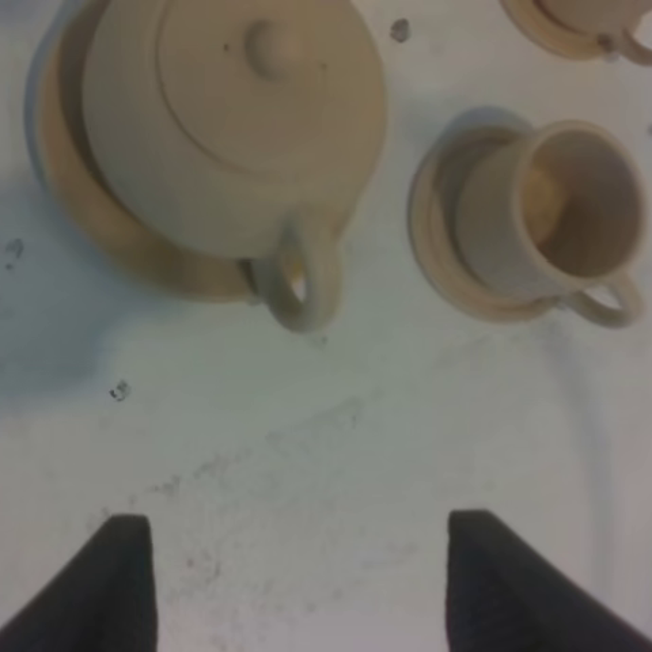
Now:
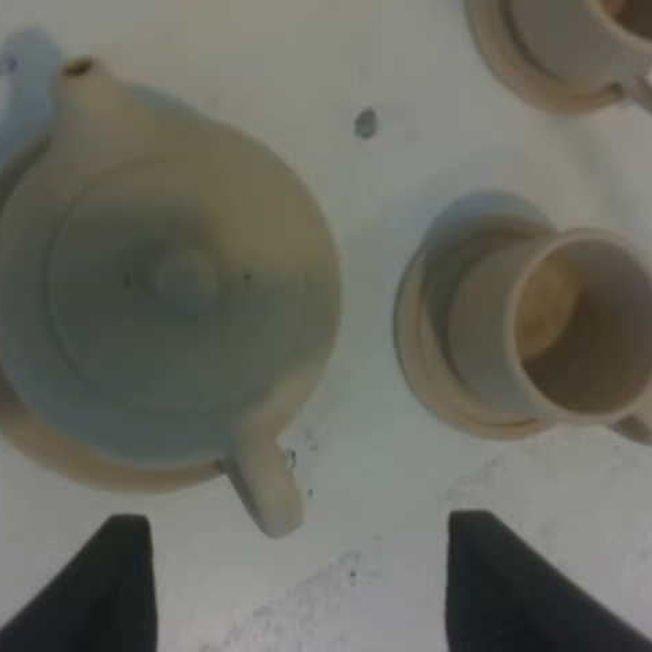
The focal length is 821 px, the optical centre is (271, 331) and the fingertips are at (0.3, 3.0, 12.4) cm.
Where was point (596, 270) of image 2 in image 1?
[585, 172]
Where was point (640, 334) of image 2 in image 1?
[620, 222]
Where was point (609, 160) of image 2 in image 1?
[595, 102]
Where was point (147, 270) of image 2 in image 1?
[247, 38]
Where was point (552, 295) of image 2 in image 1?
[542, 202]
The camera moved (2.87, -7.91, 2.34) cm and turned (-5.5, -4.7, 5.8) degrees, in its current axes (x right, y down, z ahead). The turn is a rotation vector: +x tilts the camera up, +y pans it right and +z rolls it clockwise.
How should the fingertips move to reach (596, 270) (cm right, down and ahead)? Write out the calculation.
Match in image 1: (585, 172)
Lens distortion: small
Corrected for the turn = (585, 172) rotated by (5.5, 4.7, -5.8) degrees = (651, 44)
Disparity in y = 44 − 270 = -226 px
Pixels from centre = 44 − 331 = -287 px
Depth = (focal length × move down − pixels from centre × move ahead) ÷ disparity = (821 × (-7.91) − (-287) × 2.34) ÷ (-226) = (-6494.11 − (-671.58)) ÷ (-226) = -5822.53 ÷ (-226) = 25.8 cm
Right of the camera = (x − centre x) × depth ÷ focal length = (596 − 271) × 25.8 ÷ 821 = 10.2 cm
Down from the camera = (y − centre y) × depth ÷ focal length = (270 − 331) × 25.8 ÷ 821 = -1.9 cm
From the fingertips = (right, down, depth) − fingertips = (10.2, -1.9, 25.8) − (0.3, 3.0, 12.4) = (9.9, -4.9, 13.4) cm
Between the fingers? no
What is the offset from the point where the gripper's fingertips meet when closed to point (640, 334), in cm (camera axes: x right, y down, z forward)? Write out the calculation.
Match in image 1: (620, 222)
Lens distortion: small
Corrected for the turn = (620, 222) rotated by (5.5, 4.7, -5.8) degrees = (693, 94)
Disparity in y = 94 − 334 = -240 px
Pixels from centre = 94 − 331 = -237 px
Depth = (focal length × move down − pixels from centre × move ahead) ÷ disparity = (821 × (-7.91) − (-237) × 2.34) ÷ (-240) = (-6494.11 − (-554.58)) ÷ (-240) = -5939.53 ÷ (-240) = 24.7 cm
Right of the camera = (x − centre x) × depth ÷ focal length = (640 − 271) × 24.7 ÷ 821 = 11.1 cm
Down from the camera = (y − centre y) × depth ÷ focal length = (334 − 331) × 24.7 ÷ 821 = 0.1 cm
From the fingertips = (right, down, depth) − fingertips = (11.1, 0.1, 24.7) − (0.3, 3.0, 12.4) = (10.8, -2.9, 12.3) cm
Between the fingers? no
